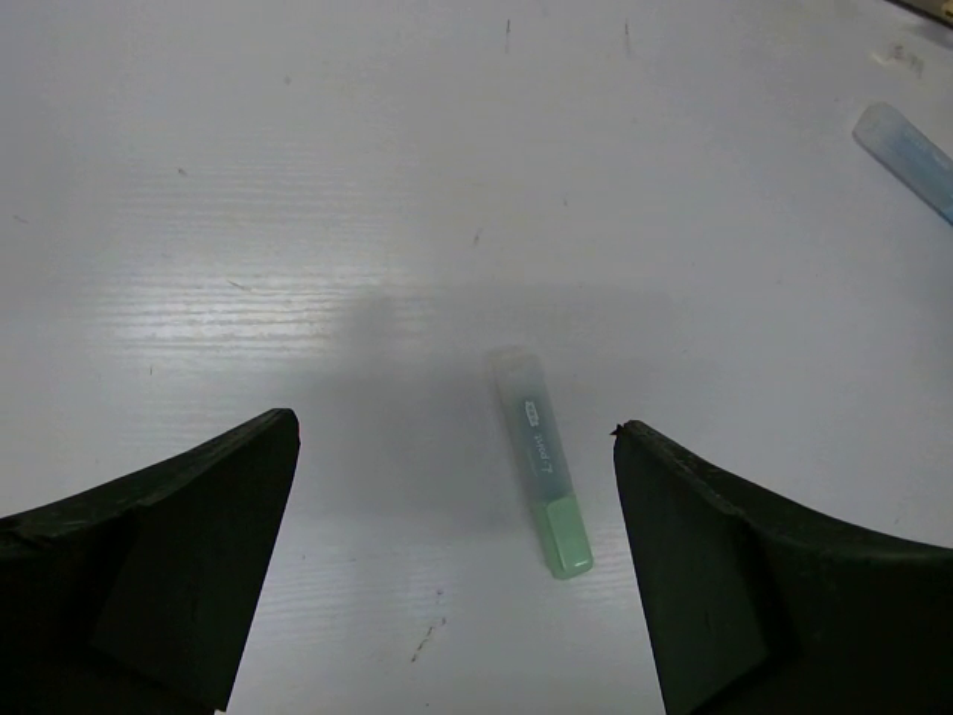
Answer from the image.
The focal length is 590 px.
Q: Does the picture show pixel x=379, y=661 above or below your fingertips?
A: Pixel x=379, y=661 appears below the fingertips in the picture.
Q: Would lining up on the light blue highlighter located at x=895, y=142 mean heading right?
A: Yes.
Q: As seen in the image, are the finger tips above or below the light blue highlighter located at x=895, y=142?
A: The finger tips appear below the light blue highlighter located at x=895, y=142 in the image.
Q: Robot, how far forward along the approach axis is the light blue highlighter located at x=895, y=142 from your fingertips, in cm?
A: The light blue highlighter located at x=895, y=142: 22.3 centimeters.
